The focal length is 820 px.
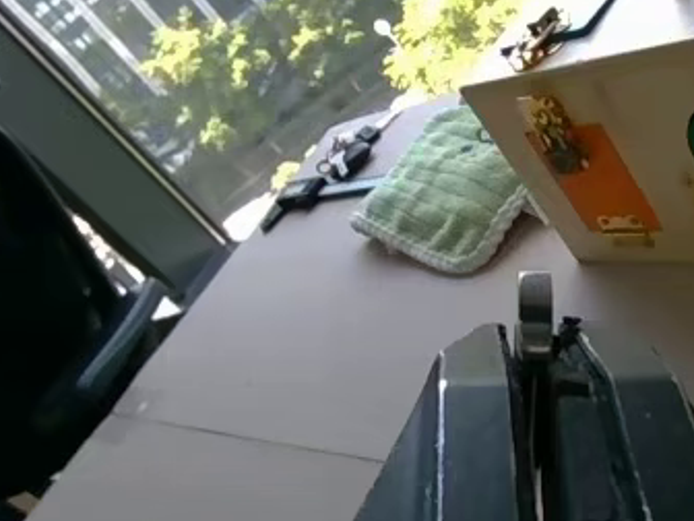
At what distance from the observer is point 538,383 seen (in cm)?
8.4

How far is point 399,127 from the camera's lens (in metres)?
0.742

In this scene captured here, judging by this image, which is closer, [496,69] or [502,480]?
[502,480]

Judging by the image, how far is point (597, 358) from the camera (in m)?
0.079

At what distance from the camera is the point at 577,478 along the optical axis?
0.216ft

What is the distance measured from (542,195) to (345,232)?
260mm

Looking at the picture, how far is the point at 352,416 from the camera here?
49.5 centimetres

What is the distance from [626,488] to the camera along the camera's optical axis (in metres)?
0.064

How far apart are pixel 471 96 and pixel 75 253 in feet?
2.231

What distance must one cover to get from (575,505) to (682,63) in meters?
0.279

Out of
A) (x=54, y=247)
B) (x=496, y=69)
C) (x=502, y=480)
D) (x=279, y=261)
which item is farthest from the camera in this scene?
(x=54, y=247)

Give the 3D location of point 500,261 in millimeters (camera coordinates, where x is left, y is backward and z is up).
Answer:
(-97, -509, -1)

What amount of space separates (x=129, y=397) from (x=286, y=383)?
9.78 inches

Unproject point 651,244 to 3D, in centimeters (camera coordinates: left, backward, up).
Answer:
(-15.6, -40.8, 0.8)

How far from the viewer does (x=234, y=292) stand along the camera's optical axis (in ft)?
2.463

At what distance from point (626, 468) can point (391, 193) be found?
21.67 inches

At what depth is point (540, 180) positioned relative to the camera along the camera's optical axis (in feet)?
1.399

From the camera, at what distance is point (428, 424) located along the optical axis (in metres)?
0.073

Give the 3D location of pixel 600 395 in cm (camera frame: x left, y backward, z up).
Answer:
(-2.4, -7.5, -1.3)

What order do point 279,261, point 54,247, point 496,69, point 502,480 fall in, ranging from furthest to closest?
1. point 54,247
2. point 279,261
3. point 496,69
4. point 502,480

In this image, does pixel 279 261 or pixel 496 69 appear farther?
pixel 279 261

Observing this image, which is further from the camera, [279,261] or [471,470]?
[279,261]
